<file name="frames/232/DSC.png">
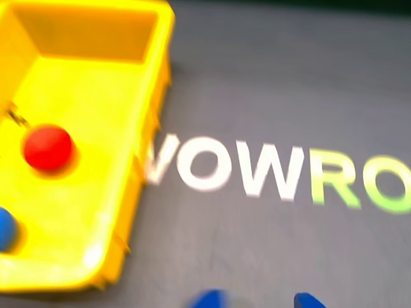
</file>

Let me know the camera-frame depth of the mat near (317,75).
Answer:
10.4 inches.
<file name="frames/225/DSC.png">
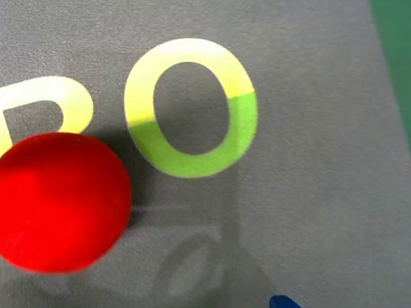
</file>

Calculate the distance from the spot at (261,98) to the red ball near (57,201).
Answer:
2.7 inches.
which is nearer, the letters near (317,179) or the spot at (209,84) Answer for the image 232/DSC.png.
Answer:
The letters near (317,179).
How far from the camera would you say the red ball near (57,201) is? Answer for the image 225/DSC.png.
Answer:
2.6 inches.
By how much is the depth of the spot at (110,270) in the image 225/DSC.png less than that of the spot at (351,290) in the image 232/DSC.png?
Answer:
2.9 inches.
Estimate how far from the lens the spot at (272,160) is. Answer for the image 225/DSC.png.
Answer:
4.1 inches.
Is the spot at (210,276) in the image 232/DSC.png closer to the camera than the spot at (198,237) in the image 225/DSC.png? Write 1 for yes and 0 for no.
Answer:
0
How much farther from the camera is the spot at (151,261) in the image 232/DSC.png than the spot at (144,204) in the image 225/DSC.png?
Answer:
3.3 inches.
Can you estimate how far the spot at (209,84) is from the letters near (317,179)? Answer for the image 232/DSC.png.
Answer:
5.2 inches.
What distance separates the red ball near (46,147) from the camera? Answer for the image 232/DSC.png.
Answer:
7.6 inches.
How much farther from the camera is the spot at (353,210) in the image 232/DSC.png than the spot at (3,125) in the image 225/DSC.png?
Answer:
4.2 inches.
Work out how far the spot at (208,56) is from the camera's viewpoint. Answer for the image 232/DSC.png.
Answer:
11.2 inches.
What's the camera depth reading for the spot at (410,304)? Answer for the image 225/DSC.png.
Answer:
4.6 inches.
